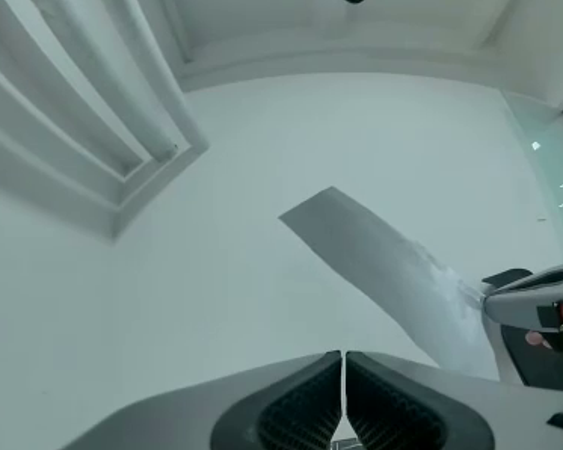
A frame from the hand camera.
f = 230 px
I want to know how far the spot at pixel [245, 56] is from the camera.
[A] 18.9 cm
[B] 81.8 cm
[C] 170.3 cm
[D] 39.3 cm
C
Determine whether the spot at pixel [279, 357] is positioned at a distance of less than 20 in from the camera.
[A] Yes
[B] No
B
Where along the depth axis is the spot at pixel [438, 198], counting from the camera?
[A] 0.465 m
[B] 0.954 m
B
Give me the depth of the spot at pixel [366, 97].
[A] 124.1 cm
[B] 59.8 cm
A
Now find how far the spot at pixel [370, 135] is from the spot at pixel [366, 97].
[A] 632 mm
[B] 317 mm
B
